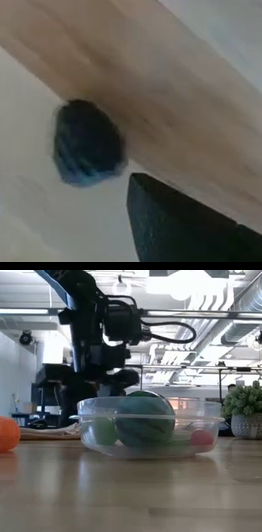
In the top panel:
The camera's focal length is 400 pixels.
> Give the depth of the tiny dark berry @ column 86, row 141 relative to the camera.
I'd estimate 11.9 cm.
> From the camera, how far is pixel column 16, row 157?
Its depth is about 13.9 cm.
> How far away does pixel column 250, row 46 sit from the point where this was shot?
Estimated at 14.4 cm.
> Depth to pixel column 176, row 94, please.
It's roughly 14.3 cm from the lens.
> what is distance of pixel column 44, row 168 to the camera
Roughly 14.1 cm from the viewpoint.
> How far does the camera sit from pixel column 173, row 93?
Around 14.3 cm.
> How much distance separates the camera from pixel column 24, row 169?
I'd say 14.0 cm.
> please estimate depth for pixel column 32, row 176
Maybe 14.1 cm.
